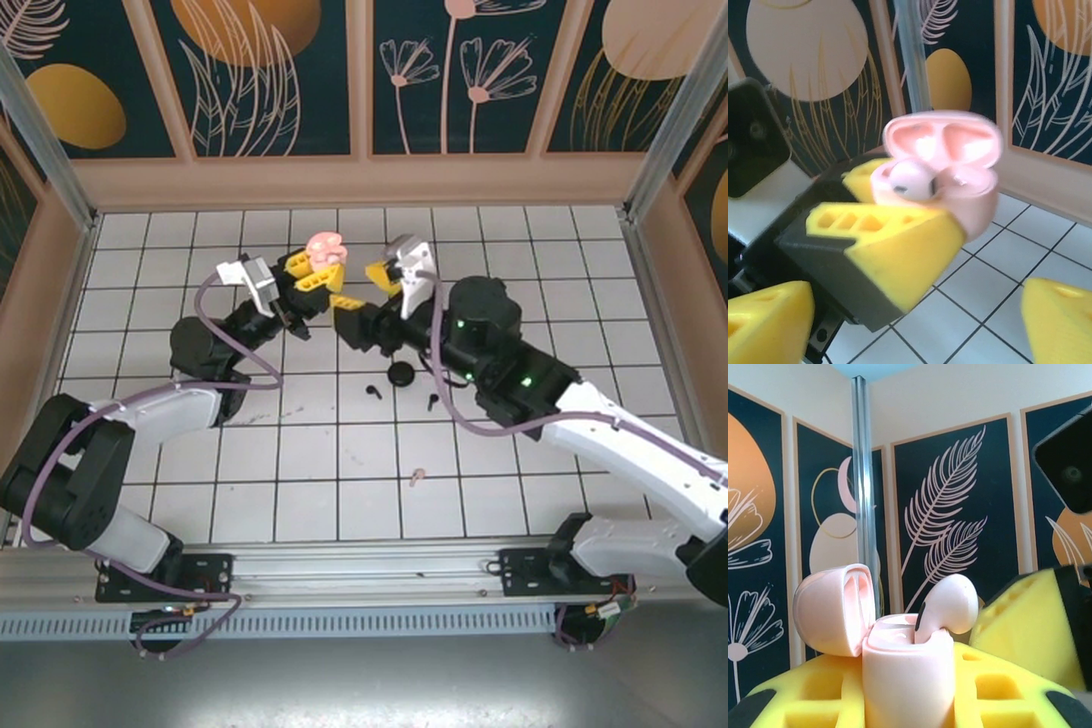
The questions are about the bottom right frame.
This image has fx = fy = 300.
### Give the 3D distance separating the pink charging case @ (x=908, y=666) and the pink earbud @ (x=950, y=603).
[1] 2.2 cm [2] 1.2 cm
1

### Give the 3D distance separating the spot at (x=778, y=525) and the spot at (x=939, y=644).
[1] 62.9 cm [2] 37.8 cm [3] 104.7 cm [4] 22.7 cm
1

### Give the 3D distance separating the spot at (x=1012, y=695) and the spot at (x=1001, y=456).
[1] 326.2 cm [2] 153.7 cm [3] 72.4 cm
3

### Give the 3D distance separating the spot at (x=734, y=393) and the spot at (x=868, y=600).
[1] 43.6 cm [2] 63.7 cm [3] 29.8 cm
2

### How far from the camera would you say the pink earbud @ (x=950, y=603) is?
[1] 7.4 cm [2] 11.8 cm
1

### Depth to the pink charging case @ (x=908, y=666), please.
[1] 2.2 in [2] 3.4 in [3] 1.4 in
1

